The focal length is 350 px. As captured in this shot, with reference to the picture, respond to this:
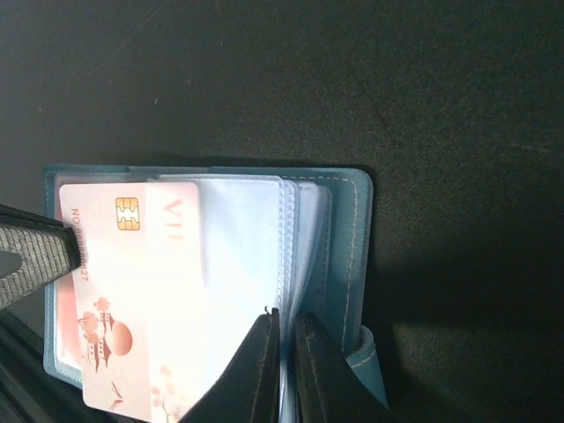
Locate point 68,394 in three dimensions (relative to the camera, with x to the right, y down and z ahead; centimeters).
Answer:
(-12.5, 10.8, 20.3)

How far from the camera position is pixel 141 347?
0.120 metres

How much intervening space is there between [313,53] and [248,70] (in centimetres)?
2.5

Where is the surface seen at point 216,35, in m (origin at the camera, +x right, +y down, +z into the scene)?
(-0.023, -0.064, 0.124)

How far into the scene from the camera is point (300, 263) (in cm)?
9.1

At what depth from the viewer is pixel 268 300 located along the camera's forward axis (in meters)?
0.096

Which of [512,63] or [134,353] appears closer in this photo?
[512,63]

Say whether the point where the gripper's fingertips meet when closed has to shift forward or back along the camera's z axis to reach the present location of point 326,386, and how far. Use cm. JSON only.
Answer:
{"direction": "back", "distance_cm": 3.6}

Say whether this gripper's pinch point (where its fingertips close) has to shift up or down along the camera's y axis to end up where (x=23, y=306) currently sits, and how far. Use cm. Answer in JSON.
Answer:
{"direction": "down", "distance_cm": 2.9}

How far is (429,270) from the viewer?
8.4 cm

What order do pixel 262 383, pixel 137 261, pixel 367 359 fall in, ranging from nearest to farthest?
pixel 262 383 < pixel 367 359 < pixel 137 261

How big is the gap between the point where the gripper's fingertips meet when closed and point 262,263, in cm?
2.0

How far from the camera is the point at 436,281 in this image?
3.28 inches

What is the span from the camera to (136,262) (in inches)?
4.61

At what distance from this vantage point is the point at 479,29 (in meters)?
0.078

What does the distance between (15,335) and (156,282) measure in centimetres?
20.3

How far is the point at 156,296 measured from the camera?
115mm

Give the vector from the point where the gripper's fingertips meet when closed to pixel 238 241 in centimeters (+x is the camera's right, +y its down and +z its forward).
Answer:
(-1.4, -2.5, 0.4)

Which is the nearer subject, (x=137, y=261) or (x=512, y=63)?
(x=512, y=63)

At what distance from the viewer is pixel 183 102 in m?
0.135

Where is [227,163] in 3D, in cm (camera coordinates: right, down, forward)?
(-1.8, -1.7, 12.2)

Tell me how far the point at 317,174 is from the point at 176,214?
4.6 centimetres

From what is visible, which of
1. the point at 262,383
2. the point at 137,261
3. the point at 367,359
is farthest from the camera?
the point at 137,261

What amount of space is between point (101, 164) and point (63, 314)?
71 millimetres

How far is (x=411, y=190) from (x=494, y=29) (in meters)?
0.040

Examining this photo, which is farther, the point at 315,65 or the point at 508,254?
the point at 315,65

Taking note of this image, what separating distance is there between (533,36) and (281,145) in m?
0.066
